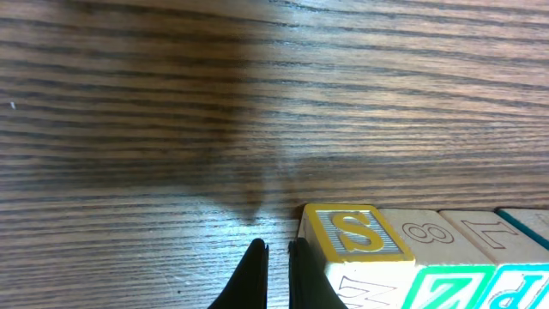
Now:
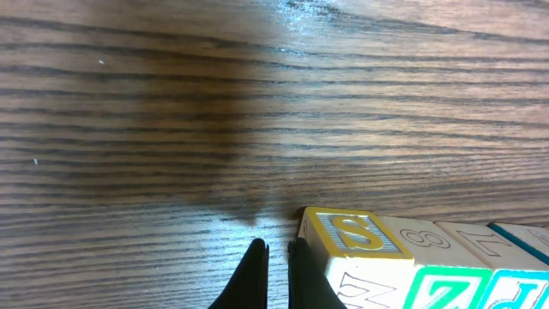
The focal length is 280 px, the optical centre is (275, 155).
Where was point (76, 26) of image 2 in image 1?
out of view
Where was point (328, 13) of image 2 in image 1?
out of view
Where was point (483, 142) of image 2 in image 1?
[505, 108]
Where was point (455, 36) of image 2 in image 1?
out of view
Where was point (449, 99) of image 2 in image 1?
[476, 56]
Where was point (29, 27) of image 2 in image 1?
out of view
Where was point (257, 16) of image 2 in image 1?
out of view
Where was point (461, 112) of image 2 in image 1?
[487, 72]
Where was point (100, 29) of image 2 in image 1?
out of view
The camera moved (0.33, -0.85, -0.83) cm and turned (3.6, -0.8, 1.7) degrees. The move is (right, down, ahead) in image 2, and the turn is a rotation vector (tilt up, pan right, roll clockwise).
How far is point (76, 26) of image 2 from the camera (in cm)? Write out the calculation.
In image 1: out of view, so can't triangulate
Estimated depth: about 7.5 cm
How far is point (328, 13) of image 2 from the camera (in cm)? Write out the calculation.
In image 1: out of view, so can't triangulate
Estimated depth: about 8.4 cm
